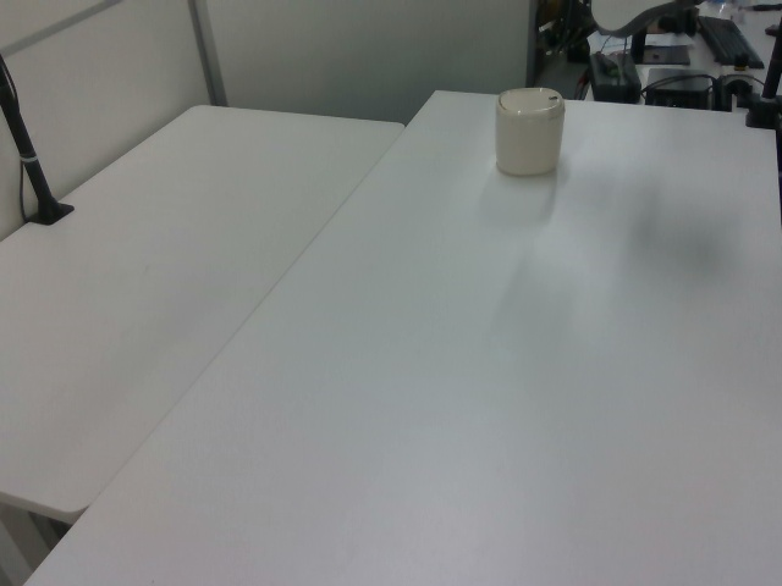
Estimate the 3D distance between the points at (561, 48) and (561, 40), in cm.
3.5
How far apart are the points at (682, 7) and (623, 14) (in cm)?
8.3
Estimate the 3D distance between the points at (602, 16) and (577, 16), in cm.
17.1
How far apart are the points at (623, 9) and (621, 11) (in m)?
0.005
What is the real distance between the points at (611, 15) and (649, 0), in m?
0.059
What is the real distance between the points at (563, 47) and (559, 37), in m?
0.037
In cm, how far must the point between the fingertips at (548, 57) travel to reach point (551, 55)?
2.5
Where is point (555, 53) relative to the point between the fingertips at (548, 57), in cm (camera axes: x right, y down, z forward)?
0.7, 0.1, -3.1
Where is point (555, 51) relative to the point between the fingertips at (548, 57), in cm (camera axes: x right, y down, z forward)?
0.6, 0.0, -3.6
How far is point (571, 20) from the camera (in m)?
1.275
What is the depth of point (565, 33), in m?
1.317
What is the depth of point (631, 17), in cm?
107.8
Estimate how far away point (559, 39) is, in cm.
134.1
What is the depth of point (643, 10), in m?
1.063
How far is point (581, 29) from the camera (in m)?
1.323
